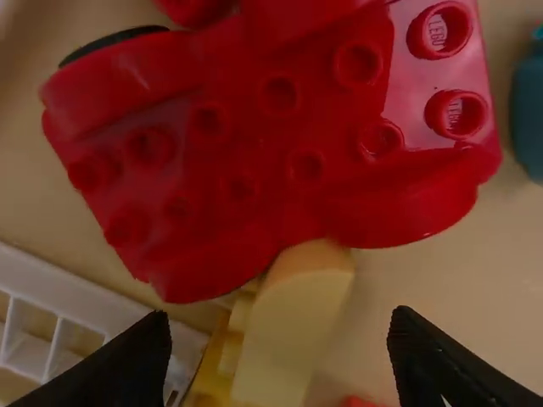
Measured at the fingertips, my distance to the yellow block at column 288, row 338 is 0.5 in.
